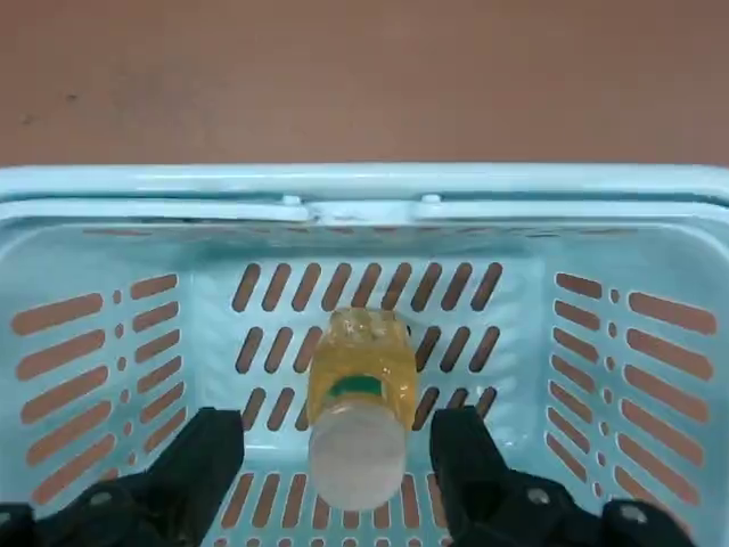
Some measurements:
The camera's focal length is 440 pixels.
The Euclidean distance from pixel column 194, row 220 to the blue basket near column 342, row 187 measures 5.2 cm.
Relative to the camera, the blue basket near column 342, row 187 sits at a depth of 13.9 cm.
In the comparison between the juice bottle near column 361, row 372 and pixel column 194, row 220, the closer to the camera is pixel column 194, row 220.
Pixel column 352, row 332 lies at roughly 27.0 cm from the camera.
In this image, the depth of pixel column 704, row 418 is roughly 18.5 cm.
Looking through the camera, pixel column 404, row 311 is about 32.5 cm away.
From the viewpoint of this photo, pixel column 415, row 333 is 32.7 cm away.
